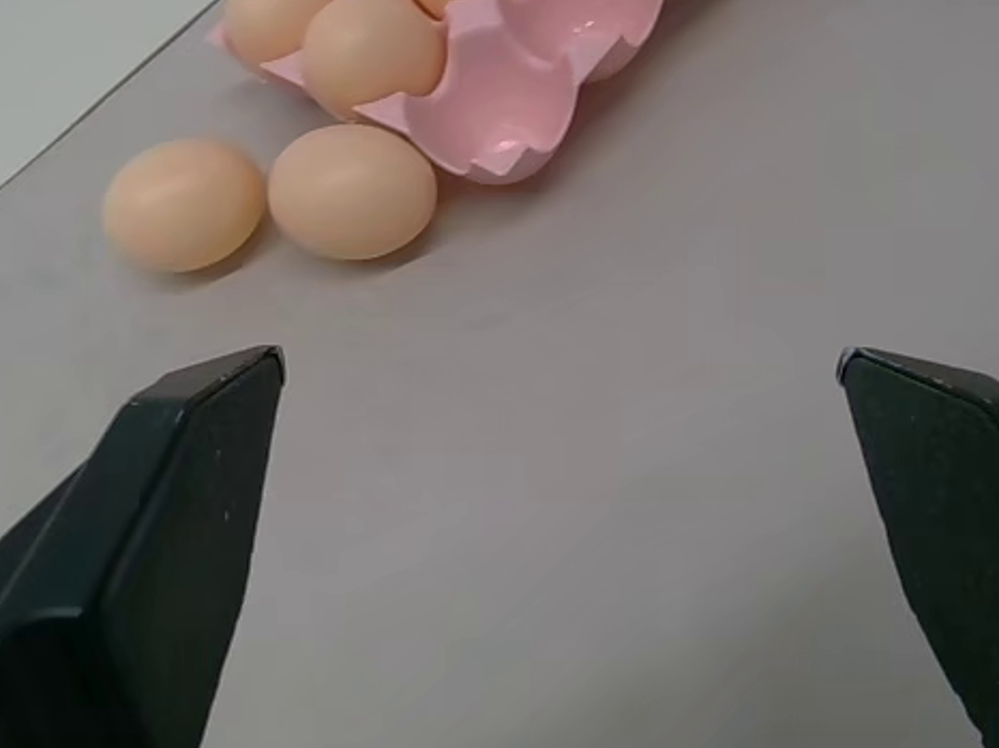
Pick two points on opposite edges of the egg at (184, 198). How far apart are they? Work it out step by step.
Real size ~ 3.9 cm
Edge pixels: (184, 140), (184, 271)
Size in the image = 271 - 140 = 131 px
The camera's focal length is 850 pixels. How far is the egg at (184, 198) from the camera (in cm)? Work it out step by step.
Distance from the camera = focal length * real size / size in the image = 850 * 3.9 / 131 = 25.3 cm
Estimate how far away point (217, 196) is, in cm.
25.0
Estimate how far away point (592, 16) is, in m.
0.268
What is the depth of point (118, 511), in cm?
6.4
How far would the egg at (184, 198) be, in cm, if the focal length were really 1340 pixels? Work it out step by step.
Distance from the camera = focal length * real size / size in the image = 1340 * 3.9 / 131 = 39.9 cm
